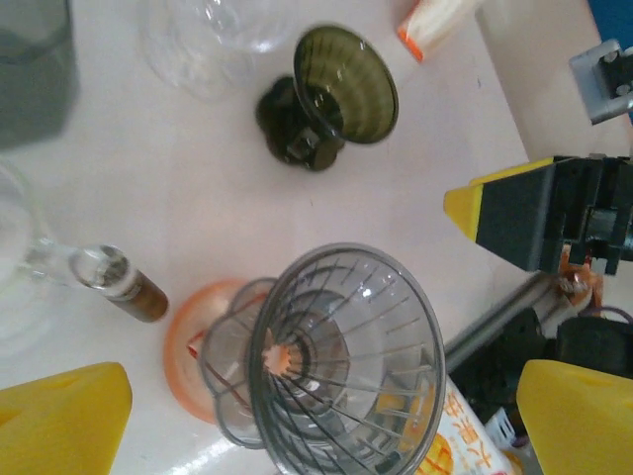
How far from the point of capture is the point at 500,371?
45.1cm

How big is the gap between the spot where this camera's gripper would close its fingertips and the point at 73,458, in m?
0.053

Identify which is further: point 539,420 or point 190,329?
point 190,329

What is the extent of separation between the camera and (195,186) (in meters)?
0.312

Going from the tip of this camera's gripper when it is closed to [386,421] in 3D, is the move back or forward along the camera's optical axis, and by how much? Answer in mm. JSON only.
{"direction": "forward", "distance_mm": 98}

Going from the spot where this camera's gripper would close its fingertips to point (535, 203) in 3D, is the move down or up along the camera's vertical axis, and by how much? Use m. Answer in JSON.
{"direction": "up", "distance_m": 0.053}

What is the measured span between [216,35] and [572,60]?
0.280 meters

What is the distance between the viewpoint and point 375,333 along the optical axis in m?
0.209

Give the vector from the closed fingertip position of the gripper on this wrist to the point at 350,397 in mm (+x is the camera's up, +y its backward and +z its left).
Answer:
(-51, -114, -16)

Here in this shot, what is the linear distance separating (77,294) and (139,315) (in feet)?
0.219

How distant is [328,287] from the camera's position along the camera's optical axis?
0.196 meters

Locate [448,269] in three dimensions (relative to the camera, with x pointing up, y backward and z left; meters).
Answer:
(-0.039, -0.461, -0.156)

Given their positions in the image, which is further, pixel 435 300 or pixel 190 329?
pixel 435 300

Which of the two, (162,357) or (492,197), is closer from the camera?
(492,197)

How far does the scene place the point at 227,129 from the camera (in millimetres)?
338

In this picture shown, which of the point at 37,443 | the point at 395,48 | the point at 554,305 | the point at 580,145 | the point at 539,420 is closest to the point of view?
the point at 37,443

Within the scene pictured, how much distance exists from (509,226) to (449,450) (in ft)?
0.706

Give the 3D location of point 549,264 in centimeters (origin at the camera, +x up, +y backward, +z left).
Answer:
(-1.5, -21.6, -13.0)

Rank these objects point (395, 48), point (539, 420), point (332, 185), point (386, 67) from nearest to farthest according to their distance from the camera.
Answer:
point (539, 420)
point (386, 67)
point (332, 185)
point (395, 48)

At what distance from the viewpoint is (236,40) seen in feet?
1.147

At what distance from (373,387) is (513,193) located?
130 millimetres

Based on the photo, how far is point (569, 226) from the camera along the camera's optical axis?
21.1 centimetres

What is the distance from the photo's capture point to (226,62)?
34.9cm

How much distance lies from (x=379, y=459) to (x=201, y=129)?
0.896ft

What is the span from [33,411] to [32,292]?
8.36 inches

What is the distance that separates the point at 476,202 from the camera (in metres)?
0.226

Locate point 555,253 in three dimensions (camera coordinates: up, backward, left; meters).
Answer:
(-0.009, -0.213, -0.132)
